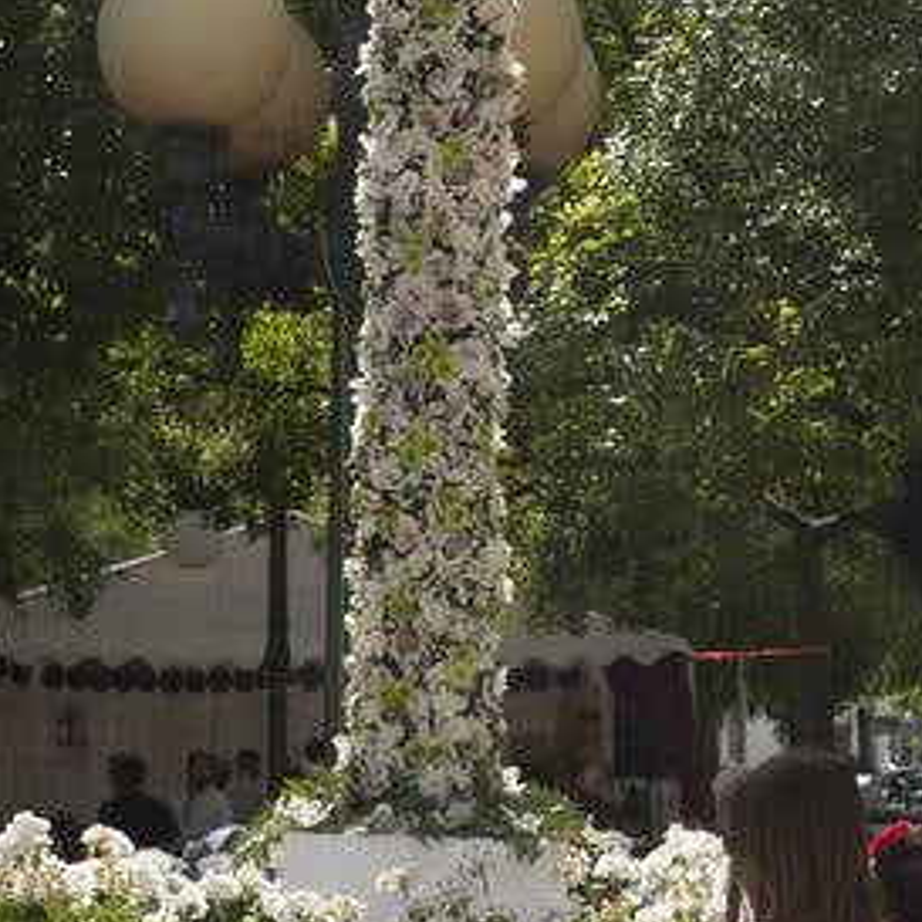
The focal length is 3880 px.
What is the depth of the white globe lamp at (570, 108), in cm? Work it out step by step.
Edge pixels: (600, 70), (525, 175)
True size ≈ 30.2 cm
Size in the image = √((600 − 525)² + (175 − 70)²) = 129 px
Depth = focal length × true size / size in the image = 3880 × 30.2 / 129 = 908.3 cm
